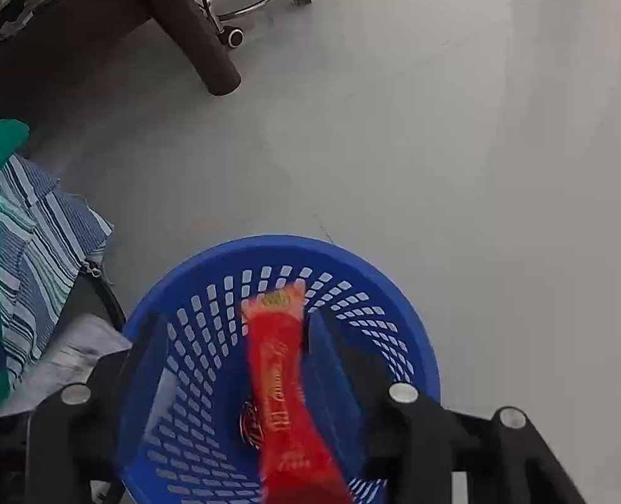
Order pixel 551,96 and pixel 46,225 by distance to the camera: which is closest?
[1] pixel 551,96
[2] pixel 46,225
2
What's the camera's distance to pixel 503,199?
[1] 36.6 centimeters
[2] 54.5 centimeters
2
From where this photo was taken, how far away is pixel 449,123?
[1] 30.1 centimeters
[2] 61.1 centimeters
2
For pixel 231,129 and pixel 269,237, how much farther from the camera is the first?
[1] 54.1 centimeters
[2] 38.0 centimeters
2
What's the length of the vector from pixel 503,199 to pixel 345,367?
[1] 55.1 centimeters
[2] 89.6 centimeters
1
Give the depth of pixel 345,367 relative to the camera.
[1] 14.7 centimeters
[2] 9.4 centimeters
2
